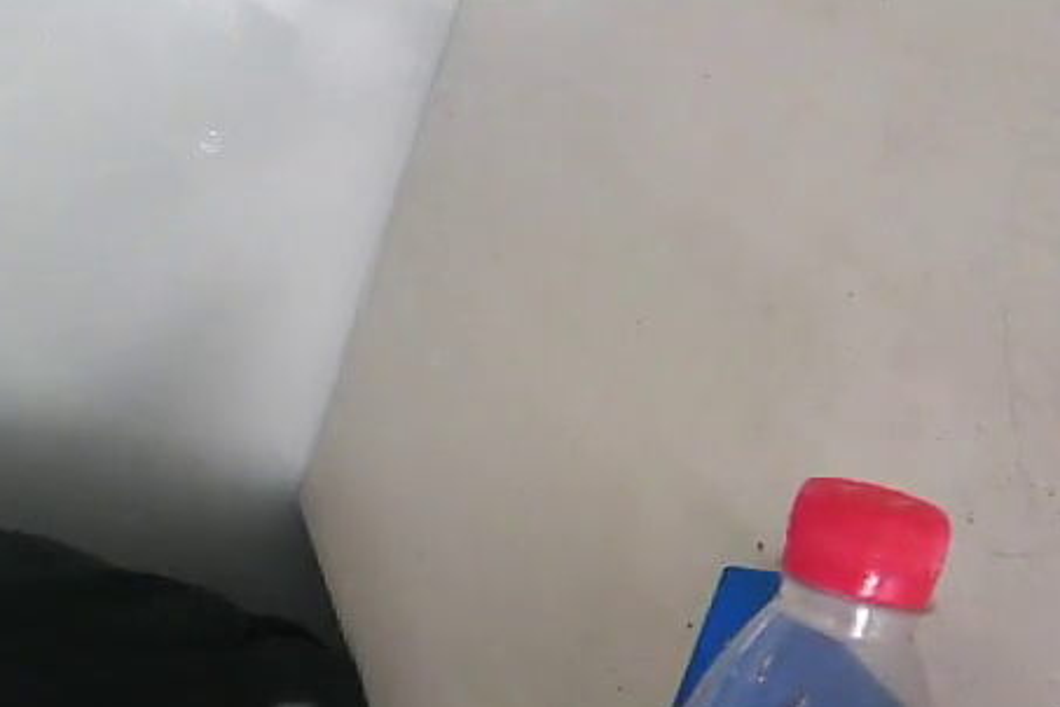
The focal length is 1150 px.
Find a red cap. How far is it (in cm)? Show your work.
Location: (866, 544)
Endpoints: (788, 523), (945, 562)
Apparent size = √((945 - 788)² + (562 - 523)²) = 162 px
Real size ≈ 3.2 cm
Distance from the camera = focal length · real size / apparent size = 1150 · 3.2 / 162 = 22.7 cm
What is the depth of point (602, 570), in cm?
44.4
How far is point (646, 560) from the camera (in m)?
0.42
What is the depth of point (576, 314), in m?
0.51
